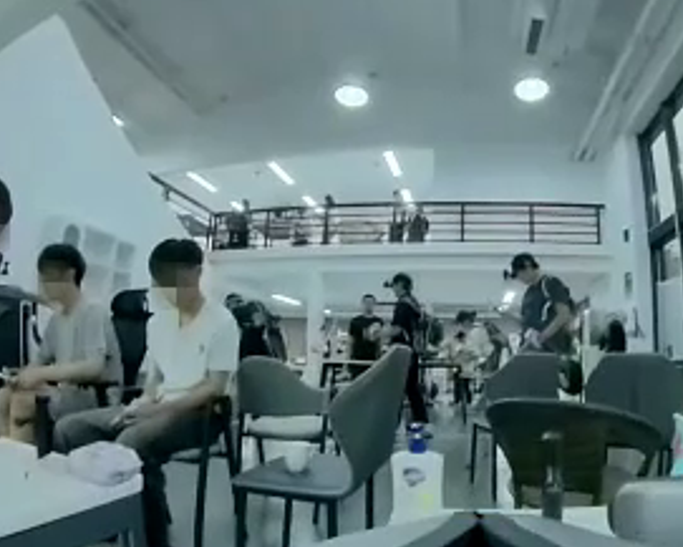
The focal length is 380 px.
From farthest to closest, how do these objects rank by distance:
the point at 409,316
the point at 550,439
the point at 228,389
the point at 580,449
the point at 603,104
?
1. the point at 603,104
2. the point at 409,316
3. the point at 228,389
4. the point at 580,449
5. the point at 550,439

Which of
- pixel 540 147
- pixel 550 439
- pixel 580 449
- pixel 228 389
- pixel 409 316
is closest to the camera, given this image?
pixel 550 439

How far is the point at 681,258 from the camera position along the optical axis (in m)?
3.43

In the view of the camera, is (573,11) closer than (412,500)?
No

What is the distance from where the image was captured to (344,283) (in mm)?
6431

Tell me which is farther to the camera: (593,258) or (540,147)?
(540,147)

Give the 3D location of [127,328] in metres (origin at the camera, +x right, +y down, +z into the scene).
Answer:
(-1.228, 0.281, 2.179)

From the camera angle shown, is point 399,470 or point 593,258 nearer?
point 399,470

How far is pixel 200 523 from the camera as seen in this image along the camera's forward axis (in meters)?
1.19

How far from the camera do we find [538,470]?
2.660 ft

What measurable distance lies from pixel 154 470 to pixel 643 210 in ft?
19.83

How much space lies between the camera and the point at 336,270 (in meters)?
6.43

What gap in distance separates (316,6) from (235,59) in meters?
1.47

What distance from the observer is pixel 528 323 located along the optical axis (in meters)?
2.53

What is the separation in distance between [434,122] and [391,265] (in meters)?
2.55

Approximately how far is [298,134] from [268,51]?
1667mm

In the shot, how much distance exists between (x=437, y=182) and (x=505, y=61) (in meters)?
2.25

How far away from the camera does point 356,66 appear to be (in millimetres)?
5511

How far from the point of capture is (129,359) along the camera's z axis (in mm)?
2112

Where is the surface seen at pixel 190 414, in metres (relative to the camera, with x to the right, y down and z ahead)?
(-0.551, 0.475, 1.328)

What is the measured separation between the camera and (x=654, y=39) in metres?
3.29

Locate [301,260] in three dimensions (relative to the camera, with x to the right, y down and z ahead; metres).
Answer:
(-0.667, -0.210, 6.552)

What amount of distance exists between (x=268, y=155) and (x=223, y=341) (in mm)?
5852
